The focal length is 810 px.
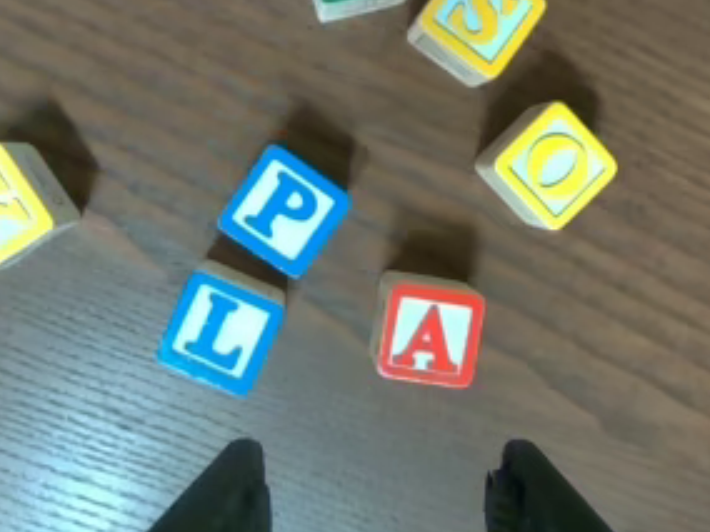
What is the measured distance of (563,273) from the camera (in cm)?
28.2

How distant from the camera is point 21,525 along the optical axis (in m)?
0.280

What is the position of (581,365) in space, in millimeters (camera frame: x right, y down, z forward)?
(79, 35, 286)

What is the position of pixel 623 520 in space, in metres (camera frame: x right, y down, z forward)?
(0.096, 0.090, 0.295)

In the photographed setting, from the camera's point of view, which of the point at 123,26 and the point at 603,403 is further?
the point at 603,403

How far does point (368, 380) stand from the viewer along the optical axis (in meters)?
0.282

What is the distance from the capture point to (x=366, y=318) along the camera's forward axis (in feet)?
0.915

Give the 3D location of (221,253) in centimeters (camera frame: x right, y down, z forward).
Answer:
(-4.4, -0.5, 27.3)

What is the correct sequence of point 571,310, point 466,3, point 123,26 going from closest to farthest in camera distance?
point 466,3 → point 123,26 → point 571,310

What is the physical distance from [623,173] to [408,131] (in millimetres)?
77

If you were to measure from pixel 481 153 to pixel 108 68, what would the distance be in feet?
0.415

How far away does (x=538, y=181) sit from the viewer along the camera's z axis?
0.809 feet

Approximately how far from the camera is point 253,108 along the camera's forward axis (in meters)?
0.267

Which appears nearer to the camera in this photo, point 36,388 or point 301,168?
point 301,168

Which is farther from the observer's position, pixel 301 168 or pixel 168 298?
pixel 168 298

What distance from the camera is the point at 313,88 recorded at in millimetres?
268

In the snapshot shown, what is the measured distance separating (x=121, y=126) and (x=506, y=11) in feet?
0.422

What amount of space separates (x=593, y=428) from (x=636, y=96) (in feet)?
0.385

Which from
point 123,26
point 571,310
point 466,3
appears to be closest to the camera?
point 466,3

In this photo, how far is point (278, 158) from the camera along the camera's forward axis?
24.0 centimetres

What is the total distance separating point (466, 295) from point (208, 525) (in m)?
0.182

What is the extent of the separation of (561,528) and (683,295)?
235mm

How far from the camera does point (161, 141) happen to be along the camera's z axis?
0.266 metres
